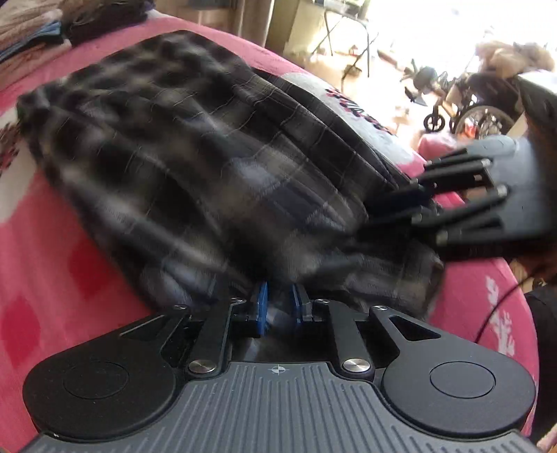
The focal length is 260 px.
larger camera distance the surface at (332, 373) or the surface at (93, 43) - The surface at (93, 43)
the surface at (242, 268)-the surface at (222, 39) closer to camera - The surface at (242, 268)
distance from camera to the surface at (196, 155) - 16.7 centimetres
